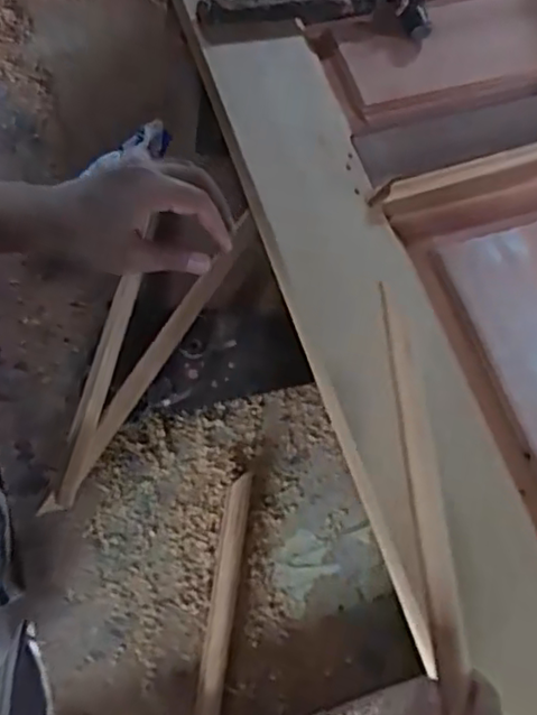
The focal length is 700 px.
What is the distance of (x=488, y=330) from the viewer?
25.90 inches

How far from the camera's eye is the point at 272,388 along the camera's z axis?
2.313 ft

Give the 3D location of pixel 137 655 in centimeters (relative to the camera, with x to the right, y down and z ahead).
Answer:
(-11.4, 25.6, 61.5)

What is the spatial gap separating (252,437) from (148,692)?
23.9cm

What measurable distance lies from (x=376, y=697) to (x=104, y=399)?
1.101 ft

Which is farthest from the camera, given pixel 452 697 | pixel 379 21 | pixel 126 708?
pixel 379 21

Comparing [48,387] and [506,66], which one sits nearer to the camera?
[48,387]

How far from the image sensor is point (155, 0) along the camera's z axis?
2.896ft

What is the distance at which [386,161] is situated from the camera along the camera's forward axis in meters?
0.679

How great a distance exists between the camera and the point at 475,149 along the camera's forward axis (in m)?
0.691

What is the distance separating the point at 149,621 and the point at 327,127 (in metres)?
0.487

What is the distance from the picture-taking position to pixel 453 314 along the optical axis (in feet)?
2.175

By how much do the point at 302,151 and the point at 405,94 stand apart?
15.5 centimetres

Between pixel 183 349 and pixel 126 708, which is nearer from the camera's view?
pixel 126 708

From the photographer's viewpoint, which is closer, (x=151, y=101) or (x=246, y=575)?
(x=246, y=575)

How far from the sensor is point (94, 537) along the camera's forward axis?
644mm

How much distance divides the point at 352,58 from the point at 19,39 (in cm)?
41.4

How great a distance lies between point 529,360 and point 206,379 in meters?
0.294

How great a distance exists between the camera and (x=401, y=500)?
58.7 centimetres

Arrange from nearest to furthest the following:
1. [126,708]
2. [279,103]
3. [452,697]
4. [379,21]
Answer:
1. [452,697]
2. [126,708]
3. [279,103]
4. [379,21]

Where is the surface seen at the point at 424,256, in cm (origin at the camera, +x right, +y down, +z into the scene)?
(14.5, -9.6, 67.6)

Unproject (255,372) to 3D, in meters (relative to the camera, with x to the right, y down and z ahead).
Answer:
(-0.015, 0.014, 0.707)

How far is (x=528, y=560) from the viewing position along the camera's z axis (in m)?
0.591
